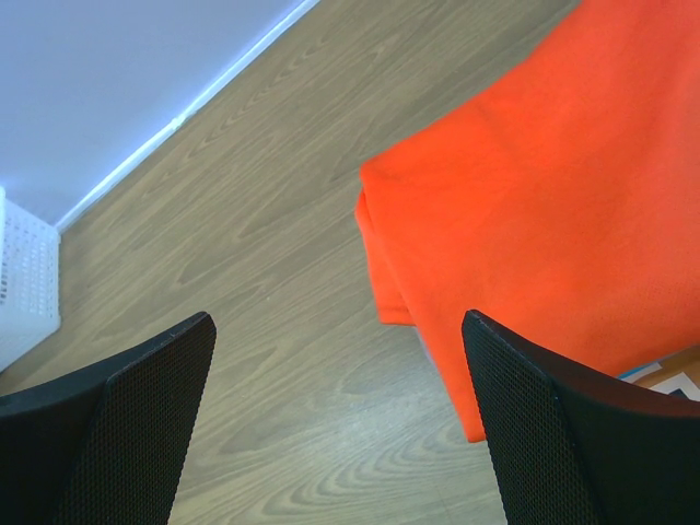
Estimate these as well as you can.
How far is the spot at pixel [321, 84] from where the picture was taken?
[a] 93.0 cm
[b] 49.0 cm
[b]
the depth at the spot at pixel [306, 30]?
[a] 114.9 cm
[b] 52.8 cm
[b]
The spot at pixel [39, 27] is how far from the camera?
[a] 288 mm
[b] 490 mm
[b]
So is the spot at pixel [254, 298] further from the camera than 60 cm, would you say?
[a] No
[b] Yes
[a]
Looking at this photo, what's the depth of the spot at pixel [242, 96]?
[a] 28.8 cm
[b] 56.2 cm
[b]
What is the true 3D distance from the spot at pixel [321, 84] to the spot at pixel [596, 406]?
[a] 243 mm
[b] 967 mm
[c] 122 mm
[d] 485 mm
[d]
